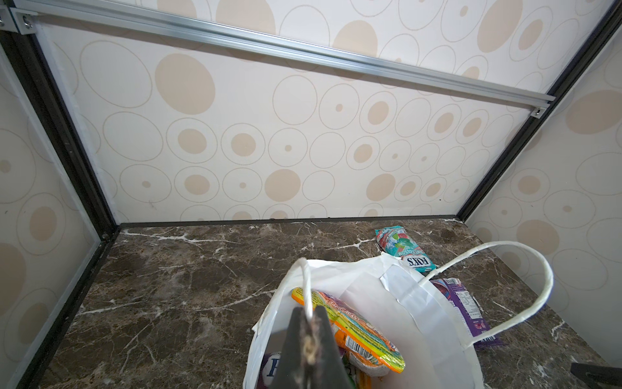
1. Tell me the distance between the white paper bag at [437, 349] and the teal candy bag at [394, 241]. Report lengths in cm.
40.3 cm
